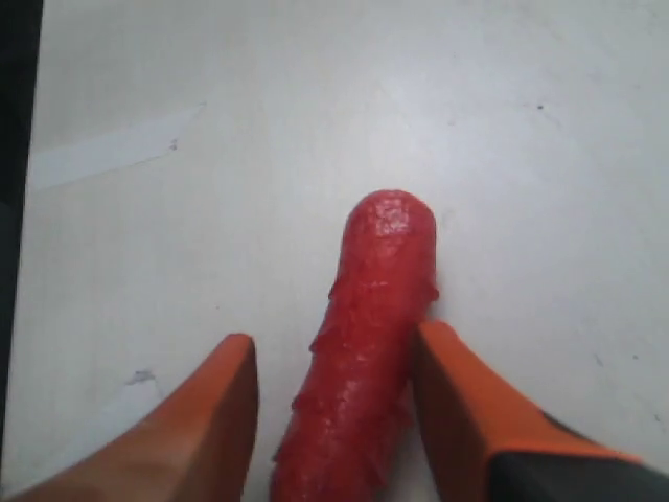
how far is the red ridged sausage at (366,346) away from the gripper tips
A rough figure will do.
That's about 1 centimeter.
